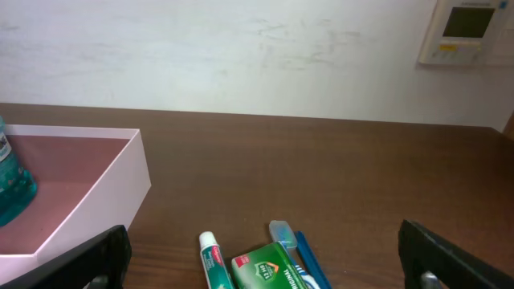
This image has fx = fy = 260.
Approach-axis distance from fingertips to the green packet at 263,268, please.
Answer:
Still 9.9 centimeters.
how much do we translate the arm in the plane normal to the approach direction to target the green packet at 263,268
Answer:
About 0.7 centimeters right and 13.4 centimeters down.
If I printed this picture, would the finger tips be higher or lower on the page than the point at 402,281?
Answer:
In the picture, the finger tips appear higher than the point at 402,281.
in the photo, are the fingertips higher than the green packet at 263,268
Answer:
Yes.
